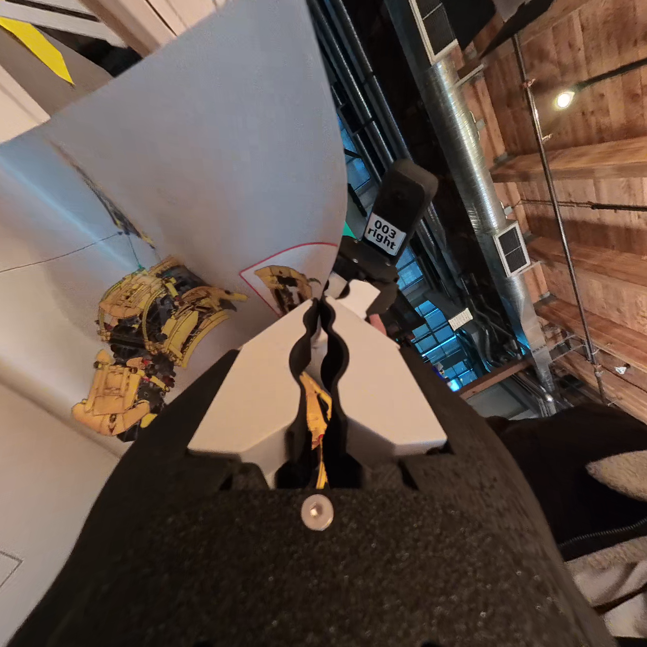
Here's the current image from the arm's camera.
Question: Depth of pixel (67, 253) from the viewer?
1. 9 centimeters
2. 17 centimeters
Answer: 2

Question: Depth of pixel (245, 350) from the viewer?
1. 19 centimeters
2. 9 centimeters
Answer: 2

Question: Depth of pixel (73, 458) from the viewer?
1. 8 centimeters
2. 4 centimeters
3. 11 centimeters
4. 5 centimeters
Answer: 3

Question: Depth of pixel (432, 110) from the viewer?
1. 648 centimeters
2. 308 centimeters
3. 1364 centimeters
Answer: 2

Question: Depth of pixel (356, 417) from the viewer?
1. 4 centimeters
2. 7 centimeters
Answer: 2

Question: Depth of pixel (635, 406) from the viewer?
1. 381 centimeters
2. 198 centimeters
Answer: 1

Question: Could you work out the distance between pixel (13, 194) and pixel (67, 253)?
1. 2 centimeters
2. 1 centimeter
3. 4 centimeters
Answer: 3

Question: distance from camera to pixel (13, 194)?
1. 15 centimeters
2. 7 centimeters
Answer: 1

